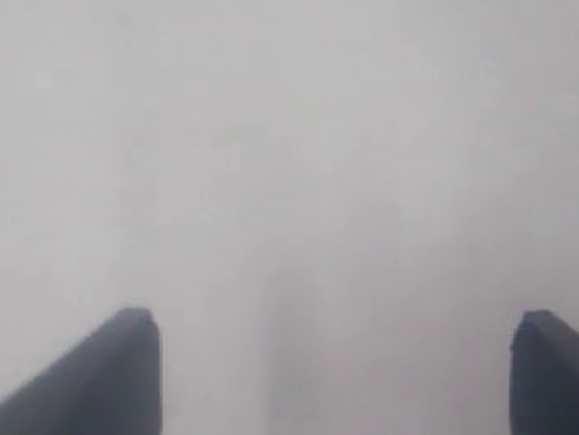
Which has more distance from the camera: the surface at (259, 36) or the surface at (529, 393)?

surface at (259, 36)

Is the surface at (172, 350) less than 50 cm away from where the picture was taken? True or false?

true

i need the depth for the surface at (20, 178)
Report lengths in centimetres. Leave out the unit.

20.8

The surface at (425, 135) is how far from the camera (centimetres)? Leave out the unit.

18.3

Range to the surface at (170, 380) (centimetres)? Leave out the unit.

19.6

